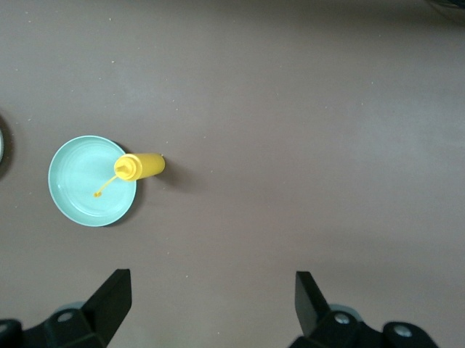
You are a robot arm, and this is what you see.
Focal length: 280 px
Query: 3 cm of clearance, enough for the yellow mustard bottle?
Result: nope
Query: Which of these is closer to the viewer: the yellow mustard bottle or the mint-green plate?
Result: the yellow mustard bottle
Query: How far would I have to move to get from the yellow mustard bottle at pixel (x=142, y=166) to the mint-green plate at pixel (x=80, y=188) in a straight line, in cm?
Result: 22 cm
